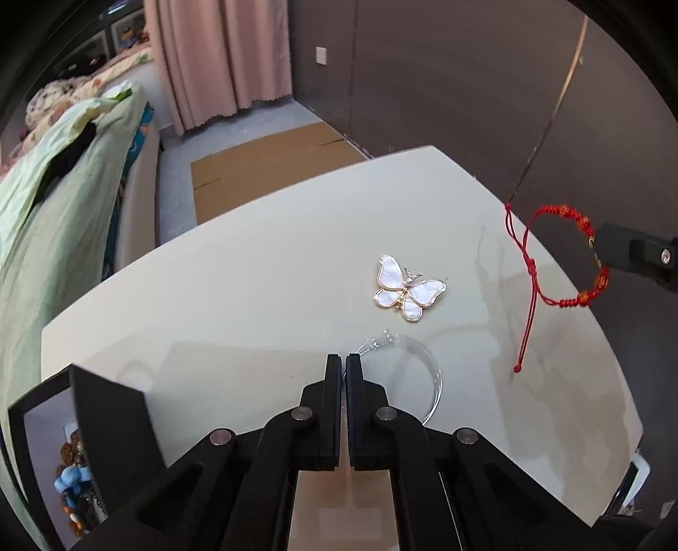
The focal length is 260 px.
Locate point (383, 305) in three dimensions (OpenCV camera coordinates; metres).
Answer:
(0.024, 0.006, 0.143)

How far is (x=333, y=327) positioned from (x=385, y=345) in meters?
0.03

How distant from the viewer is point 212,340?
13.2 centimetres

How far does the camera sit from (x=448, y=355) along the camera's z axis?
0.13m

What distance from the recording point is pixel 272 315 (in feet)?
0.46

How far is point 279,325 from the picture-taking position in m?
0.14

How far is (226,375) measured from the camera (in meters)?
0.12

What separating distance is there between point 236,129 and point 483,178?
1203mm

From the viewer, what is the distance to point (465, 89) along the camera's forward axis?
1.359ft

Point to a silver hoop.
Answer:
[435,374]

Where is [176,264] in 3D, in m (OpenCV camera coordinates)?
(-0.114, -0.021, 0.154)

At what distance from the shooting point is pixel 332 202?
18.1 cm

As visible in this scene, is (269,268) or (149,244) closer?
(269,268)

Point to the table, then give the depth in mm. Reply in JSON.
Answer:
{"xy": [254, 297], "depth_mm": 145}

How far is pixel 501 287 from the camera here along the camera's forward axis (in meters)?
0.15

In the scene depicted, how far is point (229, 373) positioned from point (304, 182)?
0.489 ft

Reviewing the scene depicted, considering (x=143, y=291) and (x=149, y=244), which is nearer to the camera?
(x=143, y=291)

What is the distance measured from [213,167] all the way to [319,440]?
3.815 ft

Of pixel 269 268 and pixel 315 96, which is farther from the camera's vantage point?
pixel 315 96
